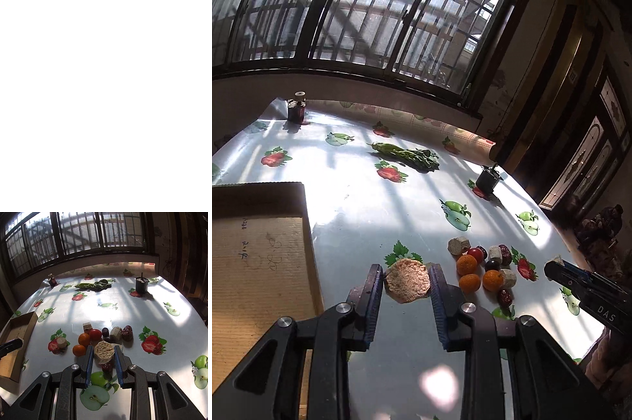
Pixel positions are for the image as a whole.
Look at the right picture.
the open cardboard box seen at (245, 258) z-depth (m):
0.167
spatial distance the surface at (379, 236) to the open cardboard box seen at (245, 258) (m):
0.199
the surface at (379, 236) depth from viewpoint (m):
0.293
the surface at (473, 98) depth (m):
1.279
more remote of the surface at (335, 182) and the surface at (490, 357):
surface at (335, 182)
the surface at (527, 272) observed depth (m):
0.367
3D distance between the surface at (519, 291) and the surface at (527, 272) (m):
0.069
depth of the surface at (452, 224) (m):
0.385
